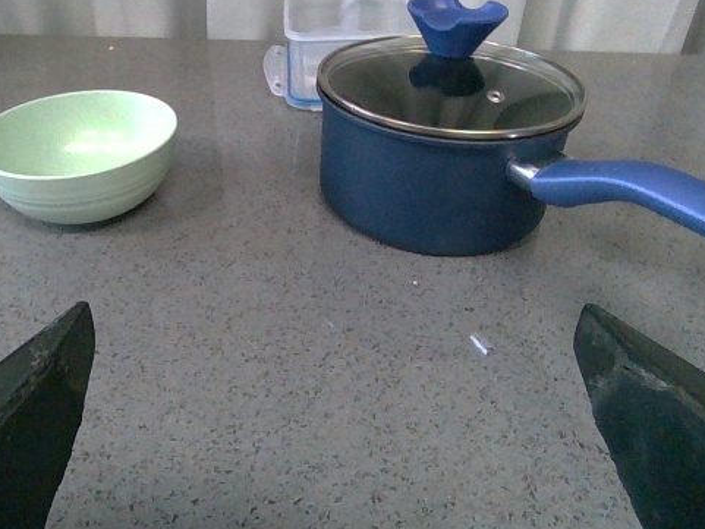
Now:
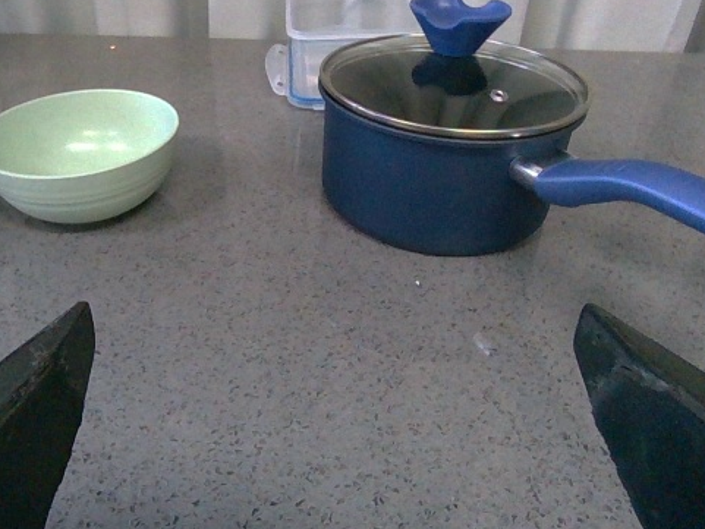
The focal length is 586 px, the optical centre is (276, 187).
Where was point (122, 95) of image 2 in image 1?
[120, 97]
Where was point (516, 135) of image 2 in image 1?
[513, 136]
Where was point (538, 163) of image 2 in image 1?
[535, 163]
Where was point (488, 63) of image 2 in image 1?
[485, 64]
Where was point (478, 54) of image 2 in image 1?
[475, 56]
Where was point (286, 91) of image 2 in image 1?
[284, 92]
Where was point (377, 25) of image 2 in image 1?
[375, 26]
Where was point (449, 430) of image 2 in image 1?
[446, 428]
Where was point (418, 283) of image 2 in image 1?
[415, 283]
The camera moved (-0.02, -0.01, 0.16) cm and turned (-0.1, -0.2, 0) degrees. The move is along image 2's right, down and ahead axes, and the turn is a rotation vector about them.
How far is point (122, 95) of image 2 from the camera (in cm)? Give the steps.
In image 1: (120, 97)
Lens distortion: small
With the camera's turn undone = (120, 97) rotated by (0.1, 0.2, 0) degrees = (122, 96)
Parallax in y = 96 - 95 = 1 px, too small to triangulate
Estimated depth: about 44.8 cm
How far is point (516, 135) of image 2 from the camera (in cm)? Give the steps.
In image 1: (513, 136)
Lens distortion: small
With the camera's turn undone = (513, 136) rotated by (0.1, 0.2, 0) degrees = (515, 135)
Parallax in x = 515 - 516 = -1 px, too small to triangulate
Estimated depth: about 31.7 cm
